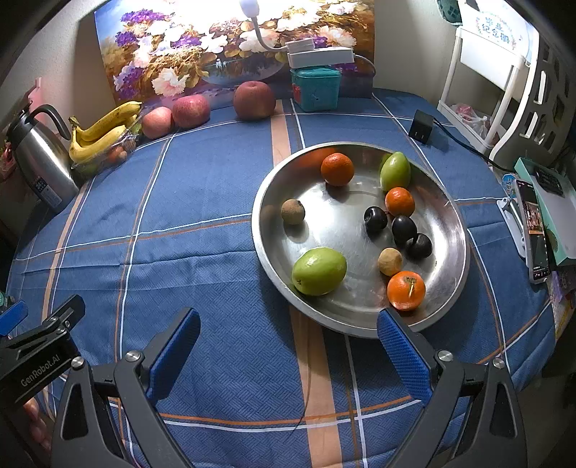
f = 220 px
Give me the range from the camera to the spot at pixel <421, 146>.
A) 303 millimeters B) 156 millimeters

A) 303 millimeters

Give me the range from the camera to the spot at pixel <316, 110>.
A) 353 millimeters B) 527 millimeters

A) 353 millimeters

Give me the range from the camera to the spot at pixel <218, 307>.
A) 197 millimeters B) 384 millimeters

A) 197 millimeters

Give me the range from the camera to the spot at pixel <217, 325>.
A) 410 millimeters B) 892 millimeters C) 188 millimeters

C) 188 millimeters

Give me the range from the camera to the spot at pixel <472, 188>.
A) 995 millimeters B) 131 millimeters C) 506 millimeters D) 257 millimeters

D) 257 millimeters

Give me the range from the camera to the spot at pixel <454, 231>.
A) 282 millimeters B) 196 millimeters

B) 196 millimeters

